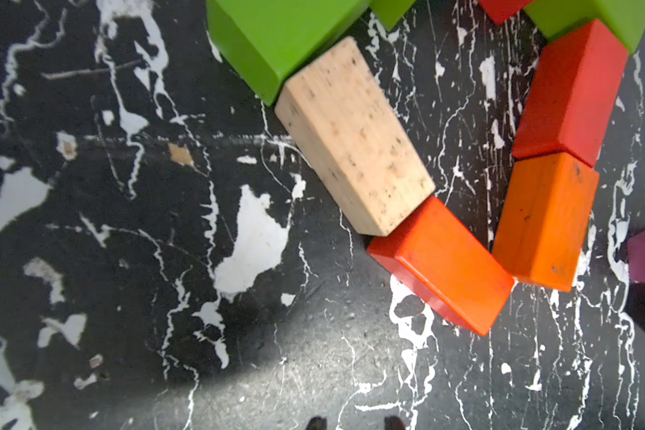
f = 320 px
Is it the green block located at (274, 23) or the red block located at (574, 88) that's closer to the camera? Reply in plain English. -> Of the green block located at (274, 23) and the red block located at (574, 88), the shallower in depth is the green block.
